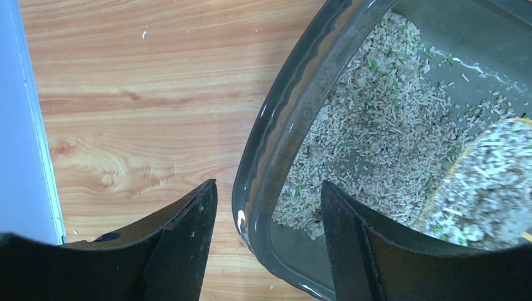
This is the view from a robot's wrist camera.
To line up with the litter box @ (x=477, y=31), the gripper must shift right.
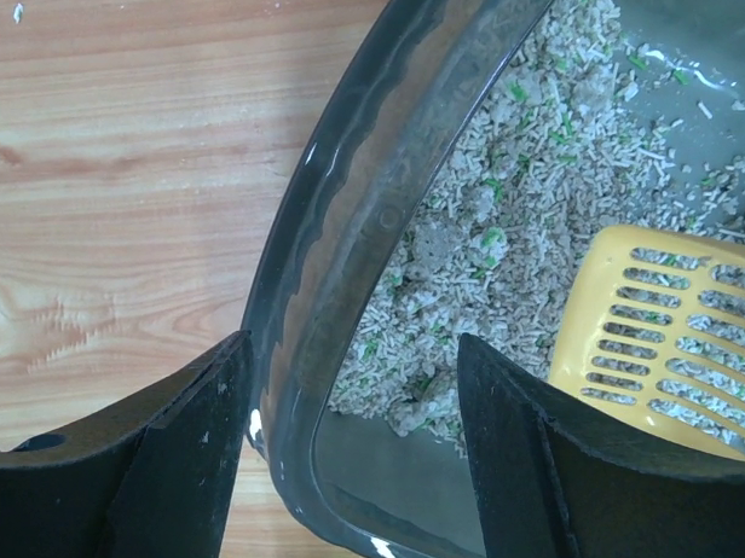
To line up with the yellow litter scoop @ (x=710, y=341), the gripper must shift right.
